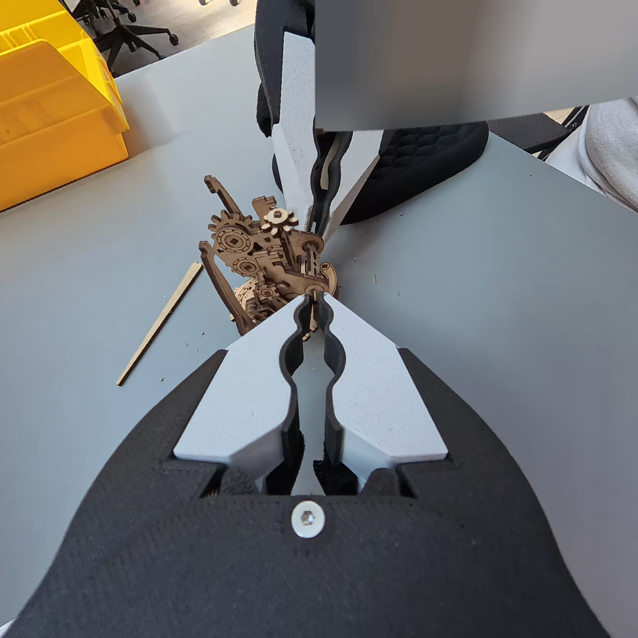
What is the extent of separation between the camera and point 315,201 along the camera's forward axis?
0.159 metres

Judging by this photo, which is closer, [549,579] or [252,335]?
[549,579]

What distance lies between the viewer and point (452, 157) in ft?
0.759

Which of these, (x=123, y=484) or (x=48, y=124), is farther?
(x=48, y=124)

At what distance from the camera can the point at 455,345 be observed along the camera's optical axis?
17.5 cm

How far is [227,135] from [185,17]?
3.634 meters

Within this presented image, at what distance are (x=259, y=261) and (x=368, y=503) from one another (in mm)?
123

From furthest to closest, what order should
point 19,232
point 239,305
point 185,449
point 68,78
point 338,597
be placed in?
point 19,232
point 68,78
point 239,305
point 185,449
point 338,597

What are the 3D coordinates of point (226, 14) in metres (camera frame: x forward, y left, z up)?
(2.558, 0.824, 2.711)

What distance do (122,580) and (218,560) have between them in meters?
0.014

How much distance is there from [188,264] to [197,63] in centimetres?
37.3

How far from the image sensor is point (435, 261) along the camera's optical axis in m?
0.205

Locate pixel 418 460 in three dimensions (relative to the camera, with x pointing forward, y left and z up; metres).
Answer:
(0.063, -0.022, -0.032)

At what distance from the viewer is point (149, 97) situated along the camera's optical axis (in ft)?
1.257

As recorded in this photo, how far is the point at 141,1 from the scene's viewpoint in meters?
2.984

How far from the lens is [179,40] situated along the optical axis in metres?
2.416

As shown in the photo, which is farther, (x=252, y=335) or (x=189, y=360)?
(x=189, y=360)

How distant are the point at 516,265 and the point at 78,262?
13.80 inches

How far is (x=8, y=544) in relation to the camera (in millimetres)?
152

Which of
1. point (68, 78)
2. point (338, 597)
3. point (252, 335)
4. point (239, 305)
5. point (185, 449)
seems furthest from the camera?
point (68, 78)

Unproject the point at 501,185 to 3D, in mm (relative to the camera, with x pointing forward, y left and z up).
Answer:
(231, -146, 107)

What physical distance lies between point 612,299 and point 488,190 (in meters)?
0.115

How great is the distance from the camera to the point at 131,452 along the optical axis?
64 mm
